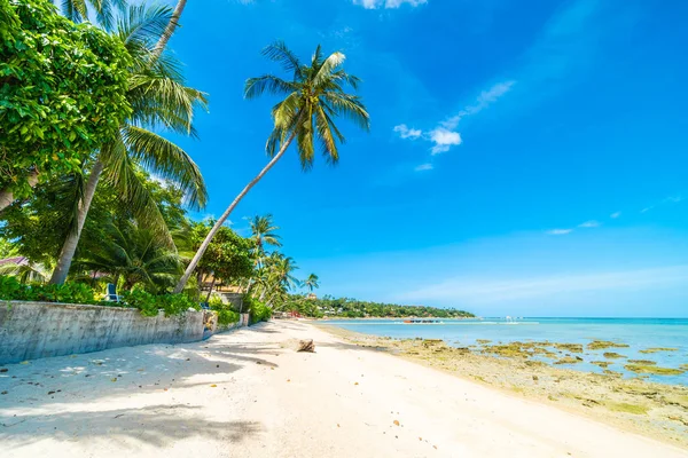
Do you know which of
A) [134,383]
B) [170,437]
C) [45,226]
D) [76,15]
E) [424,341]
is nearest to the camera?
[170,437]

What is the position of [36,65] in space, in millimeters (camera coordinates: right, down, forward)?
(-3629, -1926, 3568)

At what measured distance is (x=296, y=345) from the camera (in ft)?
35.1

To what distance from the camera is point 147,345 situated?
25.1 ft

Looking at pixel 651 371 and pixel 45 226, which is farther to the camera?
pixel 651 371

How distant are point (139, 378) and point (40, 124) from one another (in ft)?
12.5

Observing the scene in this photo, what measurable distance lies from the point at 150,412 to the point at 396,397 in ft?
13.1

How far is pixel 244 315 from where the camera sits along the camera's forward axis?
20.4 meters

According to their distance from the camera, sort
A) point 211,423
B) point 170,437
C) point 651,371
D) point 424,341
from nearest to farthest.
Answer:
point 170,437, point 211,423, point 651,371, point 424,341

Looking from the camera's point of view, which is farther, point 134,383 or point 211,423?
point 134,383

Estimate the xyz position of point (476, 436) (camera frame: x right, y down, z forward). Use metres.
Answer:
(1.79, 2.82, 4.10)

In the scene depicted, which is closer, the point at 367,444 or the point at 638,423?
the point at 367,444

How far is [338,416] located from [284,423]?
834mm

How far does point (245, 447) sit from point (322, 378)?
3684 millimetres

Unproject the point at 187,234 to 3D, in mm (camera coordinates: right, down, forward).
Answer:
(-8483, 280, 16406)

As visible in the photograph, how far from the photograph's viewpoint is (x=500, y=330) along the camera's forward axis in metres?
48.8

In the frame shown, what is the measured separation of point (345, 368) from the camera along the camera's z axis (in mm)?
8172

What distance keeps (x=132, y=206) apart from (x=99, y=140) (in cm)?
495

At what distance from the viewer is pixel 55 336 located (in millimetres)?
5277

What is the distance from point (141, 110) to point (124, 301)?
5.00 metres

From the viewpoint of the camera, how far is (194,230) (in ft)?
53.5

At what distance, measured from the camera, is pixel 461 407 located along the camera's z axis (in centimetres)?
562

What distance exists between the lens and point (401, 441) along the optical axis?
355 centimetres
